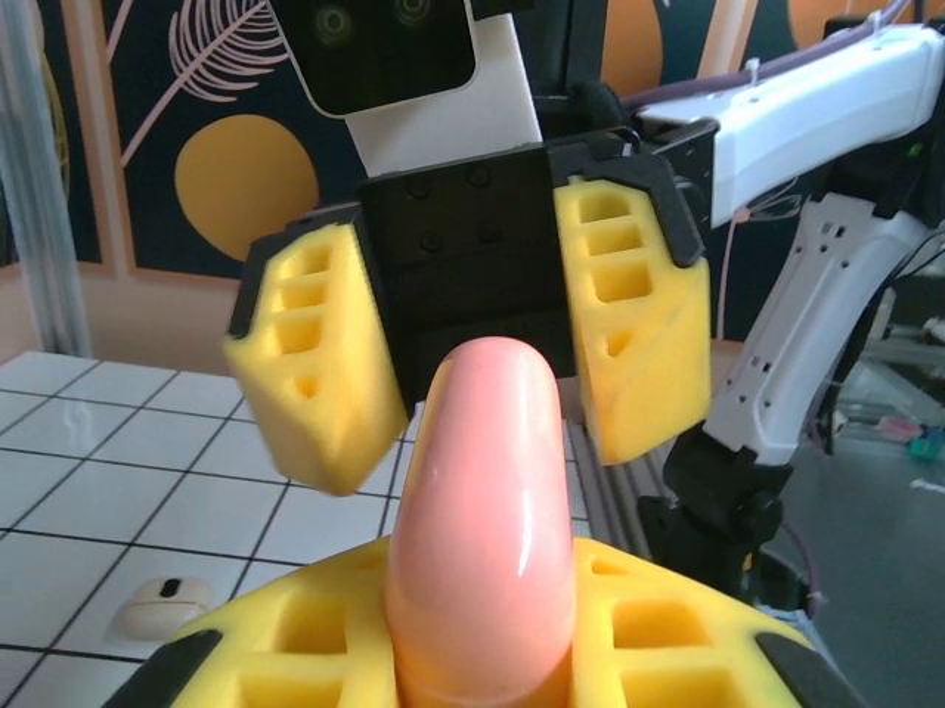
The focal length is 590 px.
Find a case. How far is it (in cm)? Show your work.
Position in the image: (480, 503)
Edge pixels: (396, 522), (570, 522)
Span in the image = 570 - 396 = 174 px
Real span ≈ 2.0 cm
Distance = focal length · real span / span in the image = 590 · 2.0 / 174 = 6.8 cm
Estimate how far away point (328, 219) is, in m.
0.144
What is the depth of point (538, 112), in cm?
21.8
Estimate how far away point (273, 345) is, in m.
0.116
